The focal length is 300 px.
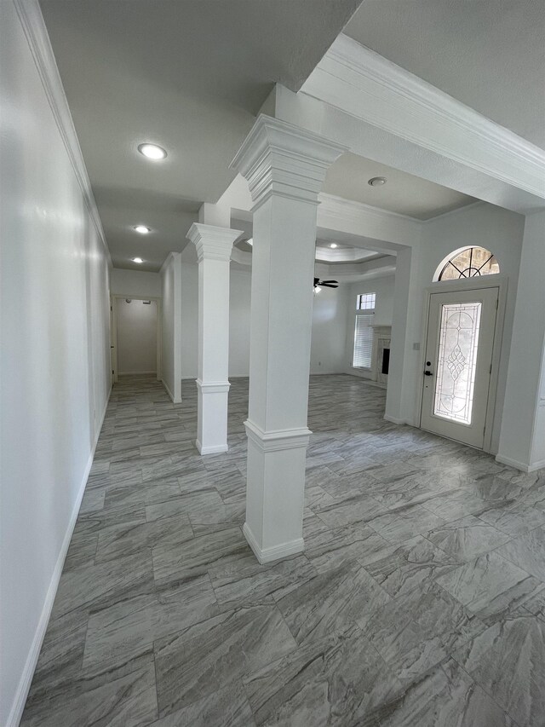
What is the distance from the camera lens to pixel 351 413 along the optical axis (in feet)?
17.5

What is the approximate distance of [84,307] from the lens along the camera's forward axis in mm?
2768

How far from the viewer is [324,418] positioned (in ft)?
16.4

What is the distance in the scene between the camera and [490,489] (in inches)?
110

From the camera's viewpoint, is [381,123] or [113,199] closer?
[381,123]

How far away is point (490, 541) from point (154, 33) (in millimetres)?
3454

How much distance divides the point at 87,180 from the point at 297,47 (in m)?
2.19

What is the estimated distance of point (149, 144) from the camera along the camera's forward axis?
2.10m

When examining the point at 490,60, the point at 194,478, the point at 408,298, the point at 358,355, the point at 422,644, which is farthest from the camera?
the point at 358,355

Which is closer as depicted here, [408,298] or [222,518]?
[222,518]

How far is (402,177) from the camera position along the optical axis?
9.94 ft

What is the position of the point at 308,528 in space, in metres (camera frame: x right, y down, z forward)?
(0.26, 1.20, 2.18)

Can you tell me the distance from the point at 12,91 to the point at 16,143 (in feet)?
0.54

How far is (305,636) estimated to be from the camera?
1.41 meters

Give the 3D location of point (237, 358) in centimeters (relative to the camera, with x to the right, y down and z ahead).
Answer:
(-101, -15, 858)

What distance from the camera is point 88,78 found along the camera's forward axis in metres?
1.54

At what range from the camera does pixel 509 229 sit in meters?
3.38

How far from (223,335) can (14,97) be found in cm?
236

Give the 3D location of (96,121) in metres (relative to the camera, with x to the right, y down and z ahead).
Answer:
(-1.10, -1.52, 1.88)

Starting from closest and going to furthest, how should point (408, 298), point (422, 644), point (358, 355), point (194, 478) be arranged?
1. point (422, 644)
2. point (194, 478)
3. point (408, 298)
4. point (358, 355)

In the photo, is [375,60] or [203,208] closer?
[375,60]

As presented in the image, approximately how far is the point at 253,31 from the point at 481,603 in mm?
2972

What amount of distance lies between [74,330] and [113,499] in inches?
55.4
